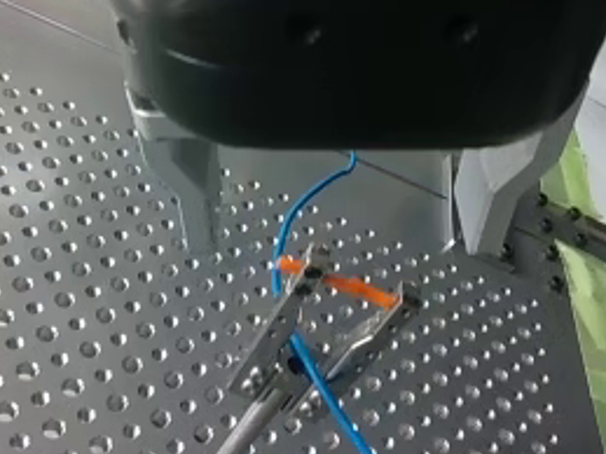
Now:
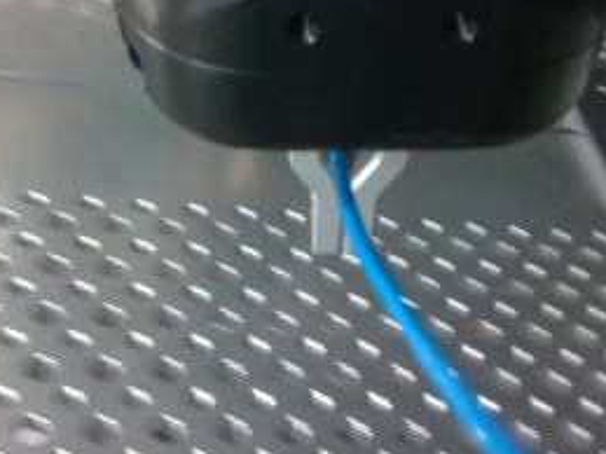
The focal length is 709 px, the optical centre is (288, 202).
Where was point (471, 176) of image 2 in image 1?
[356, 194]
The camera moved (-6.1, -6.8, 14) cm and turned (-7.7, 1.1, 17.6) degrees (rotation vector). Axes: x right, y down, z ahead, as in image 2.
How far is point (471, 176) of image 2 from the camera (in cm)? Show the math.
Same point in image 1: (356, 194)
Lens distortion: small
Corrected for the turn = (356, 194) rotated by (7.7, -1.1, -17.6) degrees = (323, 81)
Parallax in x = 323 − 471 = -148 px
Pixels from centre = 323 − 288 = 35 px
Depth = (focal length × move right − pixels from centre × move ahead) / parallax = (709 × (-6.1) − 35 × 14) / (-148) = (-4324.9 − 490) / (-148) = -4814.9 / (-148) = 32.5 cm
